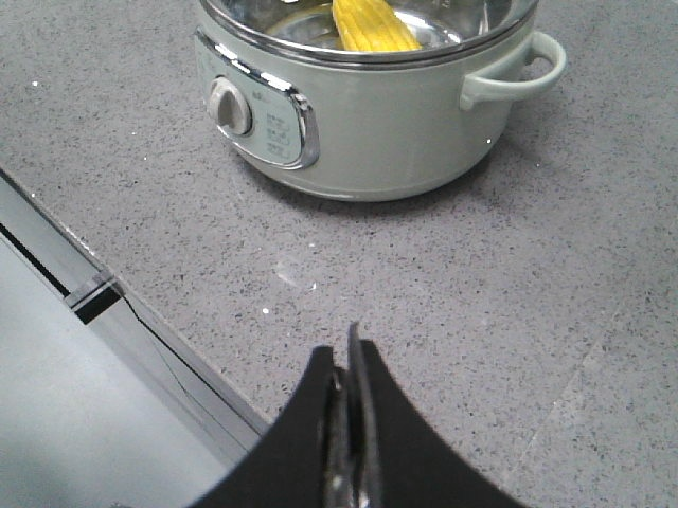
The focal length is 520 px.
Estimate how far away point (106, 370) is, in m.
1.129
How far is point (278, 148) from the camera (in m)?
0.353
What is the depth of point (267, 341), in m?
0.343
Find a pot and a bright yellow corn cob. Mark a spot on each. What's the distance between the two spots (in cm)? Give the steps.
Pot: at (350, 126), depth ≈ 32.6 cm
Bright yellow corn cob: at (368, 25), depth ≈ 40.0 cm
Gap in the image plane ≈ 9.4 cm
Depth gap = 40.0 - 32.6 = 7.4 cm
Straight-line distance = √(gap in the image plane² + depth gap²) = √(9.4² + 7.4²) = 12.0 cm
